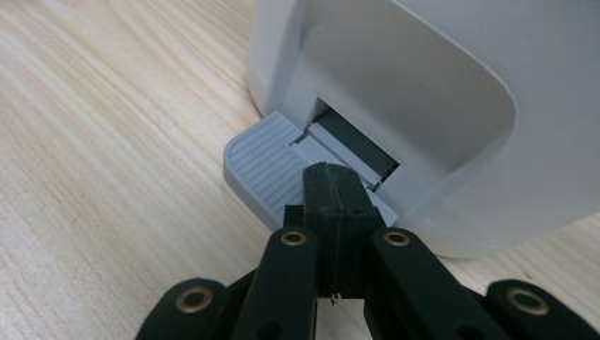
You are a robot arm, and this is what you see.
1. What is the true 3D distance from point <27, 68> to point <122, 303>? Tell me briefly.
Best guess: 4.3 inches.
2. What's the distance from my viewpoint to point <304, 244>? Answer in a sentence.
The camera is 2.6 inches from point <304, 244>.
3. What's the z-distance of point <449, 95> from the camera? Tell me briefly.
3.1 inches.
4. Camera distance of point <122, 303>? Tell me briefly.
3.5 inches.
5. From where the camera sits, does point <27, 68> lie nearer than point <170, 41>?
yep
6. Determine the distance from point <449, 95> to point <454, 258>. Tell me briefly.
~3.0 inches
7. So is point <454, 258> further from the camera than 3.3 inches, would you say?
yep
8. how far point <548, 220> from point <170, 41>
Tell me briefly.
Estimated: 7.2 inches.
